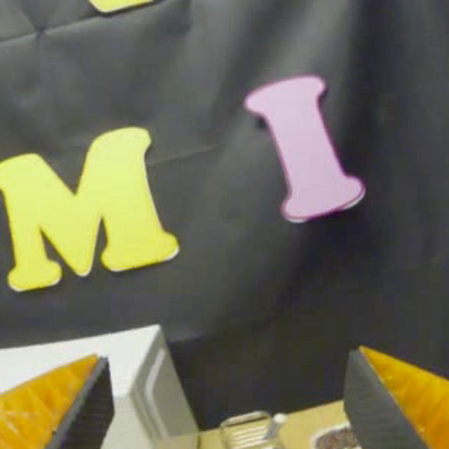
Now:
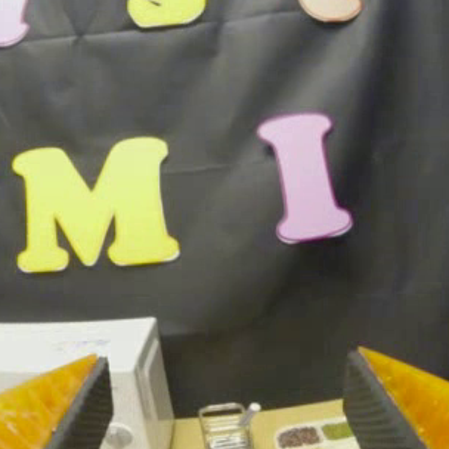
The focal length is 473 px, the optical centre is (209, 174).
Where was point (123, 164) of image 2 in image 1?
[104, 161]
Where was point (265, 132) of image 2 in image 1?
[253, 104]
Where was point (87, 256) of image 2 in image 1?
[80, 265]
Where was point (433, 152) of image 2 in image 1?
[441, 105]
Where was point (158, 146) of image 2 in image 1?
[140, 136]
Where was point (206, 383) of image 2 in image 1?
[226, 389]
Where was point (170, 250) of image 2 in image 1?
[168, 247]
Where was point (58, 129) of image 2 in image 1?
[31, 133]
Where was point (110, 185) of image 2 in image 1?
[93, 185]
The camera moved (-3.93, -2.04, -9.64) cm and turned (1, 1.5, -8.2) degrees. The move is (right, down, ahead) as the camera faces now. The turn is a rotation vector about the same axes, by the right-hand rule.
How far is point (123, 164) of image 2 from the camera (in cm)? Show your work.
In image 1: (104, 161)
Lens distortion: small
Corrected for the turn = (104, 161) rotated by (-1, -1.5, 8.2) degrees = (93, 153)
Shift in x = 93 − 123 = -30 px
Pixels from centre = 93 − 209 = -116 px
Depth = (focal length × move right − pixels from centre × move ahead) / shift = (473 × (-3.93) − (-116) × (-9.64)) / (-30) = (-1858.89 − 1118.24) / (-30) = -2977.13 / (-30) = 99.2 cm
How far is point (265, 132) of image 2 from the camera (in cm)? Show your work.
In image 1: (253, 104)
Lens distortion: too large to triangulate
Depth ≈ 100.1 cm
